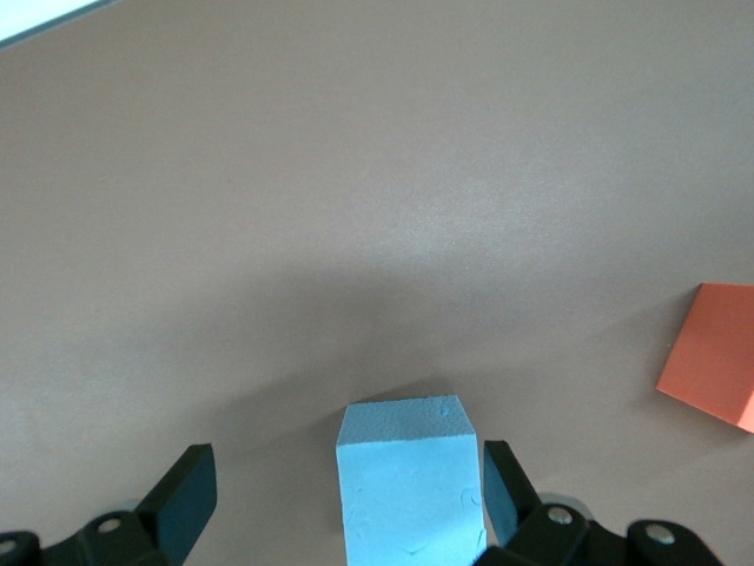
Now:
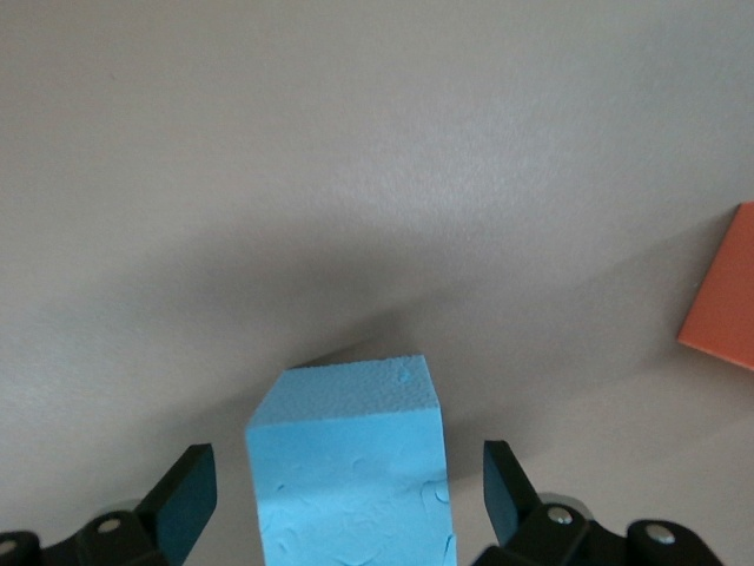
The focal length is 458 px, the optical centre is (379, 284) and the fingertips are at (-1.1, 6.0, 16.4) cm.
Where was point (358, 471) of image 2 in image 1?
[415, 480]
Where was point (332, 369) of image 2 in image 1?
[387, 404]
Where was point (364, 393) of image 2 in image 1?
[417, 422]
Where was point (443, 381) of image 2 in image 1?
[474, 415]
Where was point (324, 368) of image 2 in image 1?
[380, 403]
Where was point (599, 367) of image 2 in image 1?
[594, 408]
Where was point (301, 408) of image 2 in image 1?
[373, 433]
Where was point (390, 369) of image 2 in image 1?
[433, 405]
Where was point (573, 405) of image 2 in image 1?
[574, 437]
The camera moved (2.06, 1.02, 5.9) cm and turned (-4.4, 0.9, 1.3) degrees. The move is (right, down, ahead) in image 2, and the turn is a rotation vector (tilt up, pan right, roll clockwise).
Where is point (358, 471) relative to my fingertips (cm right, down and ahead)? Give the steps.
Same point in image 1: (415, 480)
Lens distortion: small
With the camera's turn undone = (415, 480) rotated by (4.4, -0.9, -1.3) degrees = (411, 439)
Disparity in x = 411 − 358 = 53 px
Pixels from centre = 411 − 379 = 32 px
Depth = (focal length × move right − pixels from centre × move ahead) / disparity = (458 × 2.06 − 32 × 5.9) / 53 = (943.48 − 188.8) / 53 = 754.68 / 53 = 14.2 cm
Right of the camera = (x − centre x) × depth / focal length = (358 − 379) × 14.2 / 458 = -0.7 cm
Down from the camera = (y − centre y) × depth / focal length = (471 − 284) × 14.2 / 458 = 5.8 cm
From the fingertips = (right, down, depth) − fingertips = (-0.7, 5.8, 14.2) − (-1.1, 6.0, 16.4) = (0.4, -0.2, -2.2) cm
Between the fingers? yes
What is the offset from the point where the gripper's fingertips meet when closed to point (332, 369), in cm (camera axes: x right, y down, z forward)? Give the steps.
Same point in image 1: (387, 404)
Lens distortion: small
With the camera's turn undone = (387, 404) rotated by (4.4, -0.9, -1.3) degrees = (382, 367)
Disparity in x = 382 − 332 = 50 px
Pixels from centre = 382 − 379 = 3 px
Depth = (focal length × move right − pixels from centre × move ahead) / disparity = (458 × 2.06 − 3 × 5.9) / 50 = (943.48 − 17.7) / 50 = 925.78 / 50 = 18.5 cm
Right of the camera = (x − centre x) × depth / focal length = (332 − 379) × 18.5 / 458 = -1.9 cm
Down from the camera = (y − centre y) × depth / focal length = (369 − 284) × 18.5 / 458 = 3.4 cm
From the fingertips = (right, down, depth) − fingertips = (-1.9, 3.4, 18.5) − (-1.1, 6.0, 16.4) = (-0.8, -2.6, 2.1) cm
Between the fingers? no
